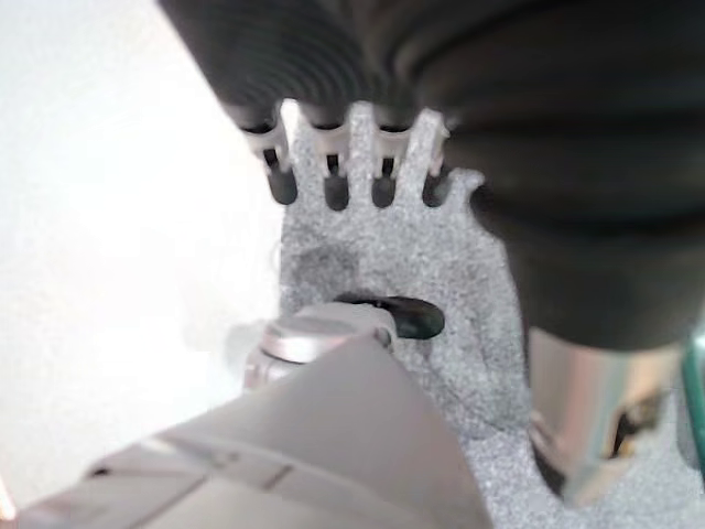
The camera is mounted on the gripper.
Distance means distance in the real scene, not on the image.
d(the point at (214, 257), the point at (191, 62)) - 359 millimeters.
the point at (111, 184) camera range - 620 millimeters.
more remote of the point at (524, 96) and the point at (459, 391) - The point at (459, 391).
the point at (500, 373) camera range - 601 millimeters.
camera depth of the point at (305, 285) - 603 millimeters.
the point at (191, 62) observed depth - 620 millimeters.
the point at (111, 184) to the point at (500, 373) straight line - 776 millimeters.
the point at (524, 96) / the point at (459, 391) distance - 612 millimeters.
